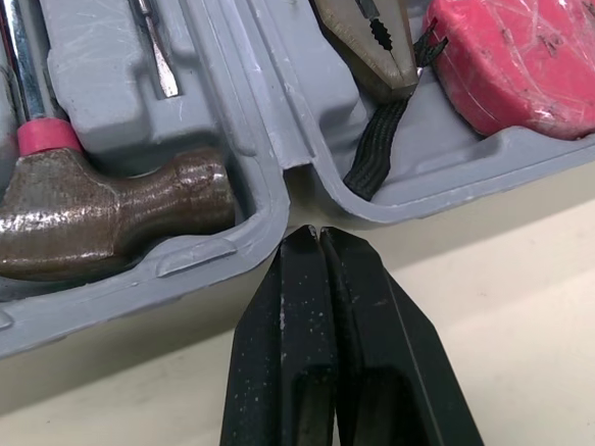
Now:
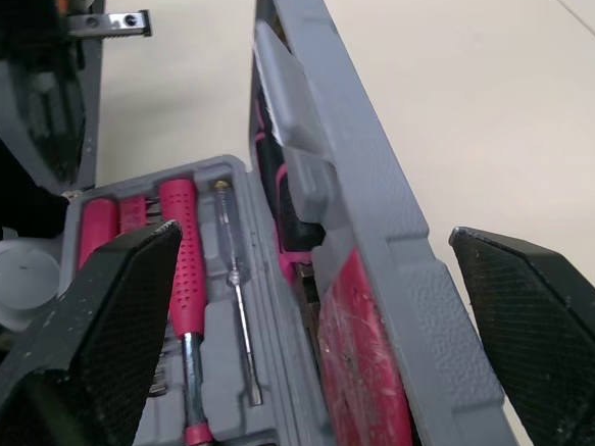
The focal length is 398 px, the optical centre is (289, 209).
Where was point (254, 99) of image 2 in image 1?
out of view
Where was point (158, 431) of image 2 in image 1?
out of view
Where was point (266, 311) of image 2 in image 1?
out of view
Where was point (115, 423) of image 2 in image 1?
on the gripper
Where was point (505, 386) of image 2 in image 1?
on the gripper
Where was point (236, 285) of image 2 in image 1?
out of view
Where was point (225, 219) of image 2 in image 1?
out of view
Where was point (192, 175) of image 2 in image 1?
out of view
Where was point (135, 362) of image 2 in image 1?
on the gripper
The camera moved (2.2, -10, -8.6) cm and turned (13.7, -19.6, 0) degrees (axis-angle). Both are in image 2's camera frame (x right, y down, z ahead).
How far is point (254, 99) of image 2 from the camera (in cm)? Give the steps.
Match in image 1: out of view, so can't triangulate
Depth ≈ 22.3 cm
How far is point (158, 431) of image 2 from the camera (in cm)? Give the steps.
Match in image 1: out of view, so can't triangulate
Depth ≈ 19.1 cm
